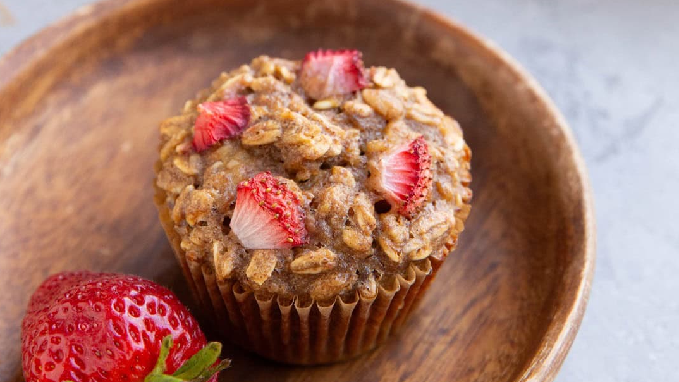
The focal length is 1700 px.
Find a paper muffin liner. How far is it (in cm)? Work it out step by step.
Pixel: (310, 319)
Opposite edges: (200, 308), (409, 312)
Apparent span = sqrt((409 - 200)^2 + (312 - 308)^2) = 209 px
Physical span ≈ 4.3 cm
Depth = focal length * physical span / apparent span = 1700 * 4.3 / 209 = 35.0 cm
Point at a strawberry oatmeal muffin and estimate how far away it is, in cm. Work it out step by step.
Pixel: (311, 201)
Opposite edges: (207, 308), (423, 90)
Apparent span = sqrt((423 - 207)^2 + (308 - 90)^2) = 307 px
Physical span ≈ 6.3 cm
Depth = focal length * physical span / apparent span = 1700 * 6.3 / 307 = 34.9 cm
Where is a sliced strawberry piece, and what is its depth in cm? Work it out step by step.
Pixel: (267, 214)
Opposite edges: (243, 181), (293, 246)
Apparent span = sqrt((293 - 243)^2 + (246 - 181)^2) = 82 px
Physical span ≈ 1.6 cm
Depth = focal length * physical span / apparent span = 1700 * 1.6 / 82 = 33.2 cm
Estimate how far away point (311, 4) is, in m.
0.41
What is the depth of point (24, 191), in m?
0.39
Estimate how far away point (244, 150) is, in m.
0.35
